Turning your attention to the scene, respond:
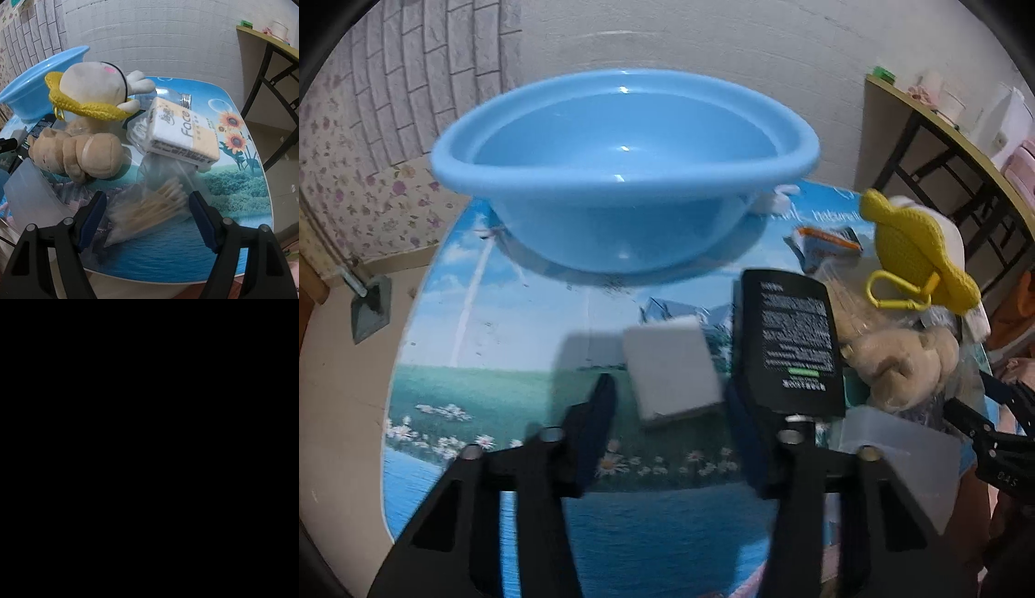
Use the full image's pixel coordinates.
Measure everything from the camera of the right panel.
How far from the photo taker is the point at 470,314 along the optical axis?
0.495 ft

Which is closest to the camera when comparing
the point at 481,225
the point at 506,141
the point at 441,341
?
the point at 441,341

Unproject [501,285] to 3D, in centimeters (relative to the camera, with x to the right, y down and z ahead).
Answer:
(-11.3, -1.5, 16.6)

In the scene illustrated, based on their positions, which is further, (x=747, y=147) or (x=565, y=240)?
(x=747, y=147)

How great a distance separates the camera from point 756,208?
22.2 cm

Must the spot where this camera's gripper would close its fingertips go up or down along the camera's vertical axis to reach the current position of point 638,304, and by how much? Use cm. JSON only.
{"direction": "up", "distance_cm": 3.7}

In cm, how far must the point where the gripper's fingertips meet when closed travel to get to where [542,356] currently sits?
7.0

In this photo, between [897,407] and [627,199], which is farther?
[897,407]

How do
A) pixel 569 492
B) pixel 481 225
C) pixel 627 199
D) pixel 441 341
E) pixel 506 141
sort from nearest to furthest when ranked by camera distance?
pixel 569 492 → pixel 627 199 → pixel 441 341 → pixel 506 141 → pixel 481 225

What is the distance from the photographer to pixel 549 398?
5.12 inches

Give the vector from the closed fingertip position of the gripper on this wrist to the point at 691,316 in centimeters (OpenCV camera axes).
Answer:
(1.1, -3.0, 0.4)

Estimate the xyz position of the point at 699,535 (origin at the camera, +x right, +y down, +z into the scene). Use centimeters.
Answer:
(1.4, 10.5, 9.8)

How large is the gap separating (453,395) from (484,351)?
33 mm

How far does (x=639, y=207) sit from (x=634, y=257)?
0.148ft

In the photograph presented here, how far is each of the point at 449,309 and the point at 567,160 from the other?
6.81 inches

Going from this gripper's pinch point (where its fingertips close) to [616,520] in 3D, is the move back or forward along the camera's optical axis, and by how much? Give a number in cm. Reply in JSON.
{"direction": "back", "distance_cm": 3.0}

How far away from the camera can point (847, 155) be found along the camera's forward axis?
2.238 ft

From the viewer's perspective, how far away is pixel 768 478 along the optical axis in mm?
61

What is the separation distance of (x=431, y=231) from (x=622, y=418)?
1.058 metres

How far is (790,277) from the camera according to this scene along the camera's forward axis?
15.6 cm

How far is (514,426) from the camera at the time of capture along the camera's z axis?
0.118 metres

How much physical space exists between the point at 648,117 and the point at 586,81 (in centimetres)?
7.6

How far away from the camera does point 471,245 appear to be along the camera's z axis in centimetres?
18.4

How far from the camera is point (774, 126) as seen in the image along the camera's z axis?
0.166 m

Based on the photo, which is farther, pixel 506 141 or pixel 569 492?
pixel 506 141

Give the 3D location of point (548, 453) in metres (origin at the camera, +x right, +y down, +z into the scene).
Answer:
(-0.032, 0.039, 0.064)

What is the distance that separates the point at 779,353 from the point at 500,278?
0.180 meters
